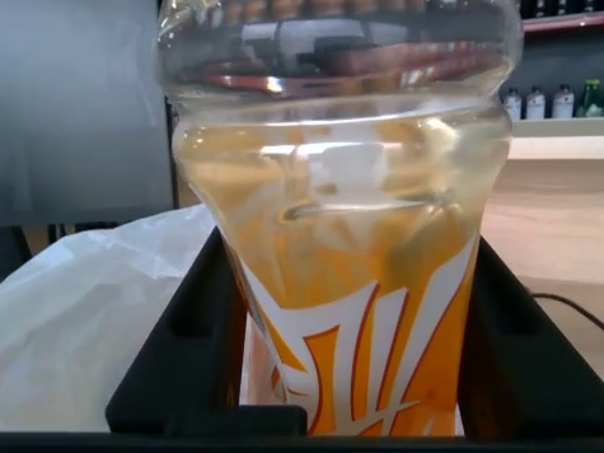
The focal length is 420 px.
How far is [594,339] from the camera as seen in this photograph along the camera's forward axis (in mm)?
361

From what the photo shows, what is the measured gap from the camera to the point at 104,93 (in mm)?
457

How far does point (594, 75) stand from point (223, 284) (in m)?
1.91

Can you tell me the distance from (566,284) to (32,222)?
0.61m

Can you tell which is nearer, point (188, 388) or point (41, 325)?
point (188, 388)

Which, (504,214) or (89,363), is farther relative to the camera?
(504,214)

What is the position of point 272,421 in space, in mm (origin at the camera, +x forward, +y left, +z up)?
(61, 4, -29)

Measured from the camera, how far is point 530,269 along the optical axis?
468 mm

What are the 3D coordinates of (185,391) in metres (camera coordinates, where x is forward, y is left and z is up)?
(0.070, 0.019, -0.027)

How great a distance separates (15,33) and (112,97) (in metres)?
0.13

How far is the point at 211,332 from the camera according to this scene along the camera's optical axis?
8.3 cm

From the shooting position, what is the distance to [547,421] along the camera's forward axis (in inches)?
2.46

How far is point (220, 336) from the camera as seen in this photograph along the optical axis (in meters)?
0.08

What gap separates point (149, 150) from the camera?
45.6cm

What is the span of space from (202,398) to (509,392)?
0.05 meters

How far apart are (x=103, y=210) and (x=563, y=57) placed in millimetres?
1740

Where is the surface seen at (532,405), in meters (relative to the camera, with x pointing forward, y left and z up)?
(0.065, -0.036, -0.028)

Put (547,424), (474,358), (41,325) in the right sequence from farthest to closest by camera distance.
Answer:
(41,325) → (474,358) → (547,424)

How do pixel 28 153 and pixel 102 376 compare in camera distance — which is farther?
pixel 28 153

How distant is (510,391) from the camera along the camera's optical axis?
6.8 cm

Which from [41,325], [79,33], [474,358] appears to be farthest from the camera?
[79,33]

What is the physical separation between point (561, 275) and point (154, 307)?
424 mm

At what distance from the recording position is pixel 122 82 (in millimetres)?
453
